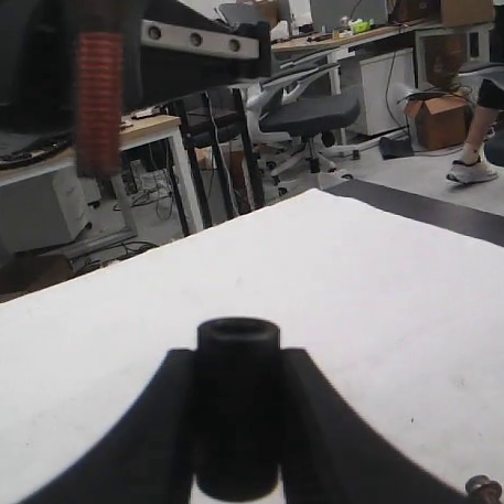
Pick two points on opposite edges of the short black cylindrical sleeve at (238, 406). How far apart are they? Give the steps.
True span ≈ 3.5 cm
Edge pixels: (238, 317), (238, 502)
Apparent span = 502 - 317 = 185 px
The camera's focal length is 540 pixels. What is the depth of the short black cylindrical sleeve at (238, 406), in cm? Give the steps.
Distance = focal length · true span / apparent span = 540 · 3.5 / 185 = 10.2 cm
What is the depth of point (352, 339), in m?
0.473
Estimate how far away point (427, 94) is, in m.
3.269
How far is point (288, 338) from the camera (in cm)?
49.6
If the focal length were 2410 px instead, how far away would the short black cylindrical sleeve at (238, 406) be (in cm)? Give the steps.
Distance = focal length · true span / apparent span = 2410 · 3.5 / 185 = 45.6 cm
